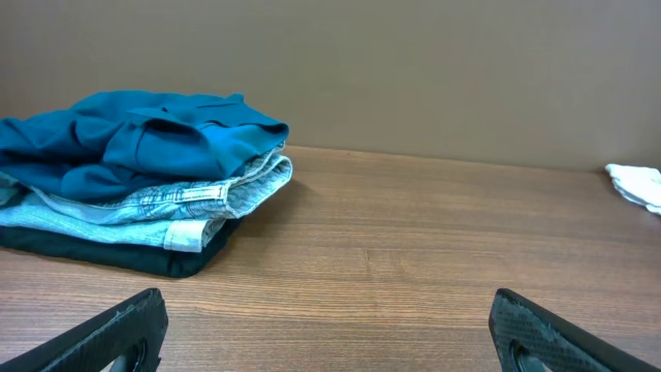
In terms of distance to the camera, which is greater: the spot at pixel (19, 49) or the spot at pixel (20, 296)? The spot at pixel (19, 49)
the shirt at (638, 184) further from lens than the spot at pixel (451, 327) Yes
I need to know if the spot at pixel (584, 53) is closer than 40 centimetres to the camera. No
